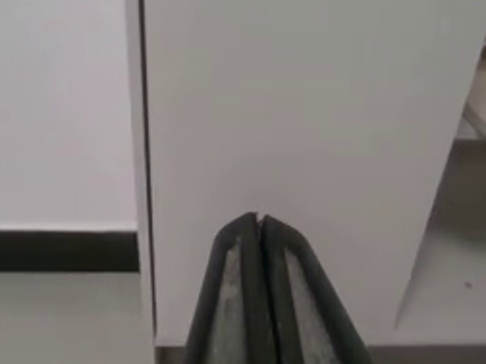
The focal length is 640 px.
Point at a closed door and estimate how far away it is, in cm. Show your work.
Pixel: (326, 83)
Edges: (149, 125), (456, 125)
Size in the image = 456 - 149 = 307 px
True size ≈ 23.5 cm
Depth = focal length · true size / size in the image = 640 · 23.5 / 307 = 49.0 cm
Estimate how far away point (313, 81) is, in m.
0.457
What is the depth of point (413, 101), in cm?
47.4
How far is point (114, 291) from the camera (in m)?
0.895
